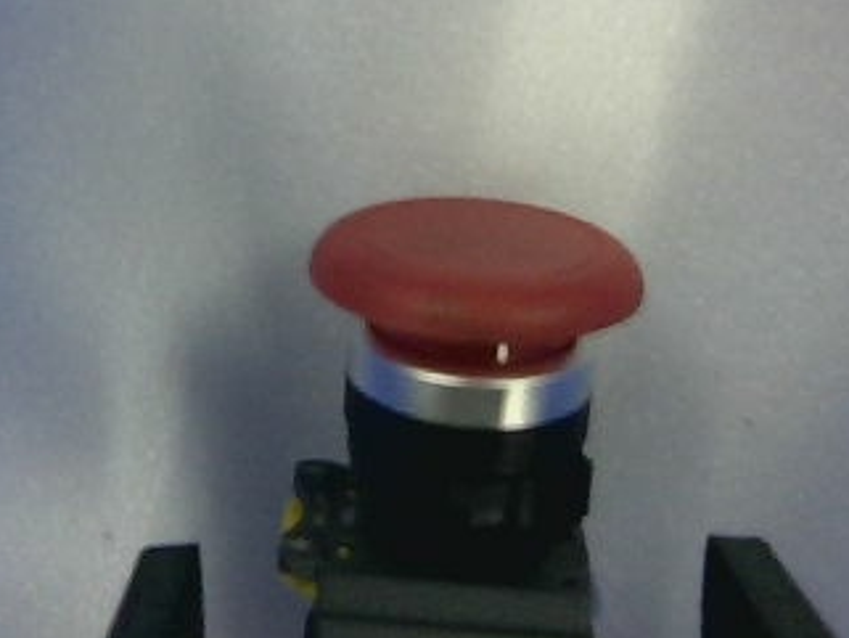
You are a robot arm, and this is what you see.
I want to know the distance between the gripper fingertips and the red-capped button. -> 2.0 in
